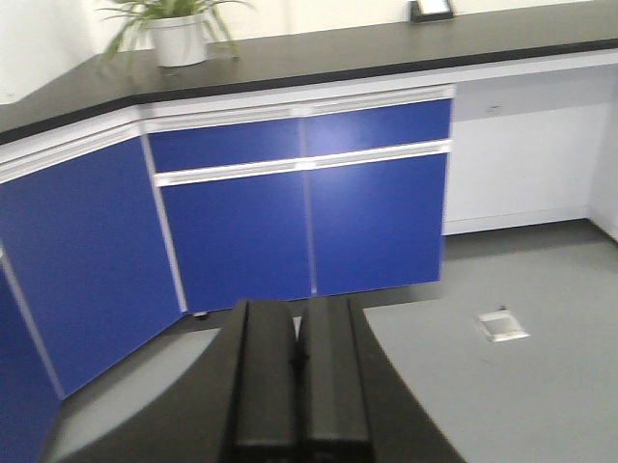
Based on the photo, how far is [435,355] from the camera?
1.31m

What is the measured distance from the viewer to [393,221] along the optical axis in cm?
135.8

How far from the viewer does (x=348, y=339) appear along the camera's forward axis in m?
0.10

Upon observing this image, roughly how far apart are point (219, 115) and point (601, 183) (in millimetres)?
1391

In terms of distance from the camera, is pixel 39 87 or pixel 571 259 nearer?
pixel 39 87

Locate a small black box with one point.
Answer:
[431,9]

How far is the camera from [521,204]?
5.858 feet

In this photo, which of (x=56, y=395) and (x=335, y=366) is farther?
(x=56, y=395)

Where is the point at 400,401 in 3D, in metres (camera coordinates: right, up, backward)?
(0.018, -0.033, -0.082)

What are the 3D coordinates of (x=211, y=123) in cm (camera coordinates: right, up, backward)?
(-21.0, 21.5, -117.2)

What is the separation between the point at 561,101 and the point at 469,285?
69.4 centimetres

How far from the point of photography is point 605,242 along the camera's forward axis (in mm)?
1723

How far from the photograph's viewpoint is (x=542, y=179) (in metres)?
1.75

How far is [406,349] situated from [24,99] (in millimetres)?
1176

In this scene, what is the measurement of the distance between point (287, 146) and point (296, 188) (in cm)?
12.2

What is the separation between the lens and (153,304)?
4.369 ft

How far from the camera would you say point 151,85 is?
1.18m

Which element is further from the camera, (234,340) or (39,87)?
(39,87)

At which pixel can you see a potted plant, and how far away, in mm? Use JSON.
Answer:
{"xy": [179, 35], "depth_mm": 1283}
